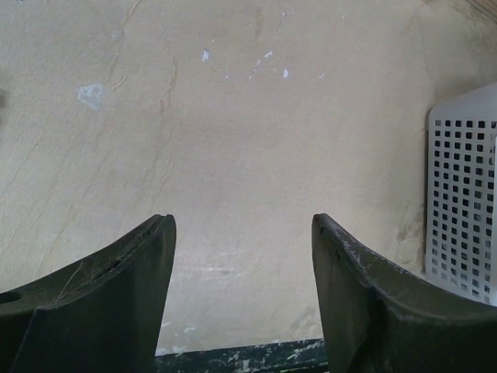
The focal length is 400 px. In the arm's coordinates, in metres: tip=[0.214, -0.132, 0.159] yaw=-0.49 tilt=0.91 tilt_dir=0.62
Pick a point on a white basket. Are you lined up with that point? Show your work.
White basket: pixel (469, 120)
Going straight down, the gripper lands at: (143, 183)
Gap right in the picture ≈ 0.268 m
Gap up in the picture ≈ 0.050 m
Picture right, in the arm's axes = (cos(yaw), sin(yaw)) = (cos(-0.49), sin(-0.49)) = (0.882, -0.471)
Picture up, in the arm's axes = (-sin(yaw), cos(yaw)) = (0.471, 0.882)
Move = gap right · picture right + gap up · picture up = 0.268 · (0.882, -0.471) + 0.050 · (0.471, 0.882) = (0.260, -0.082) m
Goal = tip + move = (0.214, -0.132) + (0.260, -0.082) = (0.474, -0.214) m
Distance to move = √(0.260² + (-0.082)²) = 0.273 m
Lined up (within 0.02 m)? 0.273 ≥ 0.02, so no
